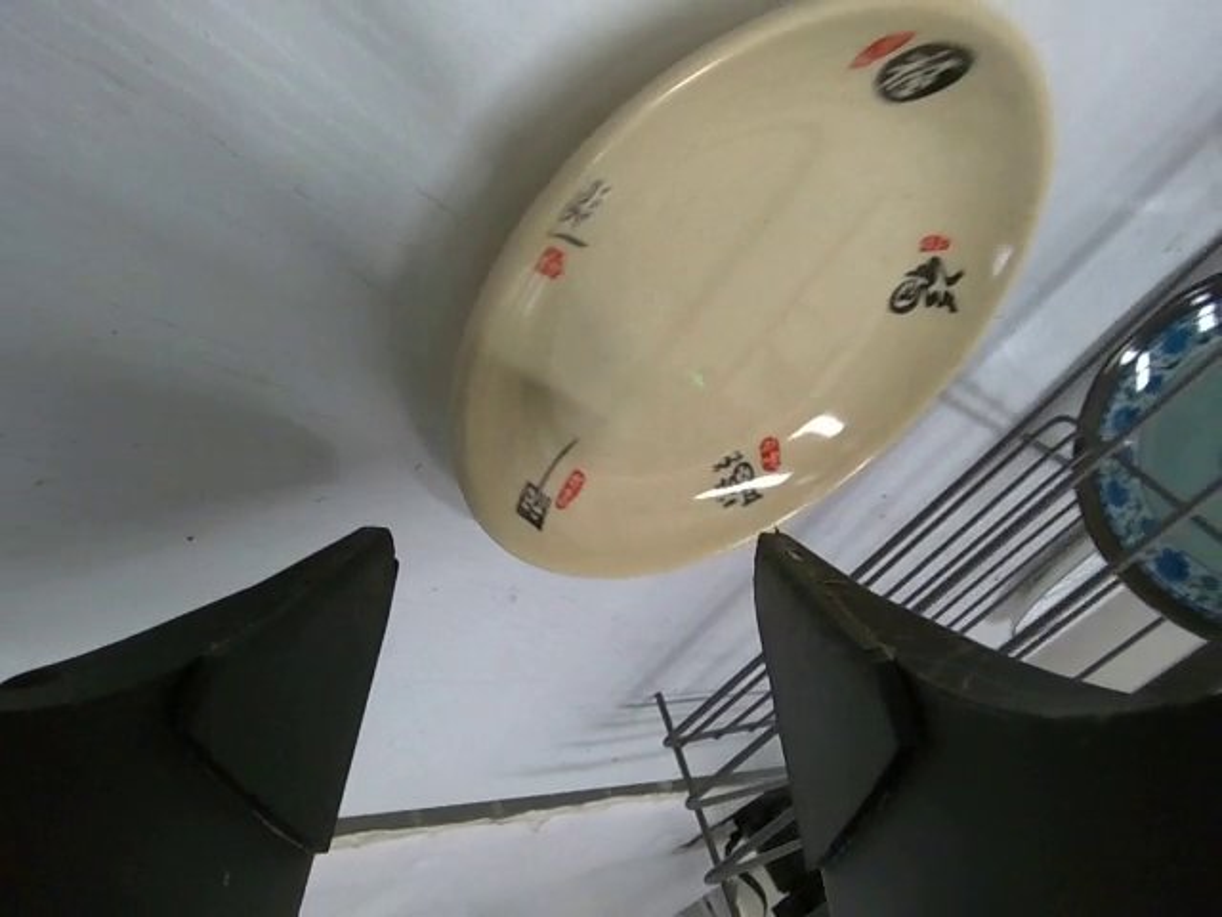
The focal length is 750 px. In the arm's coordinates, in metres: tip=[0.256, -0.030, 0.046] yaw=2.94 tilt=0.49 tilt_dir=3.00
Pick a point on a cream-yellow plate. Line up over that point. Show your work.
Cream-yellow plate: at (749, 281)
Spot straight below the gripper: (507, 447)
Gap right in the image ≈ 0.067 m
Gap up in the image ≈ 0.019 m
Image right, in the arm's axes = (cos(yaw), sin(yaw)) = (cos(2.94), sin(2.94)) = (-0.980, 0.200)
Image up, in the arm's axes = (-sin(yaw), cos(yaw)) = (-0.200, -0.980)
Move = gap right · image right + gap up · image up = 0.067 · (-0.980, 0.200) + 0.019 · (-0.200, -0.980) = (-0.069, -0.005) m
Goal = tip + move = (0.256, -0.030) + (-0.069, -0.005) = (0.187, -0.035) m
Distance to move = √((-0.069)² + (-0.005)²) = 0.069 m
Lined up before moving (within 0.02 m)? 0.069 ≥ 0.02, so no
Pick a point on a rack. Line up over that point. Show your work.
Rack: at (1003, 516)
Spot straight below the gripper: (507, 447)
Gap right in the image ≈ 0.265 m
Gap up in the image ≈ -0.191 m
Image right, in the arm's axes = (cos(yaw), sin(yaw)) = (cos(2.94), sin(2.94)) = (-0.980, 0.200)
Image up, in the arm's axes = (-sin(yaw), cos(yaw)) = (-0.200, -0.980)
Move = gap right · image right + gap up · image up = 0.265 · (-0.980, 0.200) + (-0.191) · (-0.200, -0.980) = (-0.221, 0.240) m
Goal = tip + move = (0.256, -0.030) + (-0.221, 0.240) = (0.035, 0.210) m
Distance to move = √((-0.221)² + 0.240²) = 0.326 m
Lined up before moving (within 0.02 m)? 0.326 ≥ 0.02, so no
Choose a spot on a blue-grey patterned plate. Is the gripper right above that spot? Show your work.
Blue-grey patterned plate: at (1173, 444)
Spot straight below the gripper: (507, 447)
Gap right in the image ≈ 0.260 m
Gap up in the image ≈ -0.094 m
Image right, in the arm's axes = (cos(yaw), sin(yaw)) = (cos(2.94), sin(2.94)) = (-0.980, 0.200)
Image up, in the arm's axes = (-sin(yaw), cos(yaw)) = (-0.200, -0.980)
Move = gap right · image right + gap up · image up = 0.260 · (-0.980, 0.200) + (-0.094) · (-0.200, -0.980) = (-0.236, 0.144) m
Goal = tip + move = (0.256, -0.030) + (-0.236, 0.144) = (0.020, 0.114) m
Distance to move = √((-0.236)² + 0.144²) = 0.276 m
Lined up (within 0.02 m)? 0.276 ≥ 0.02, so no
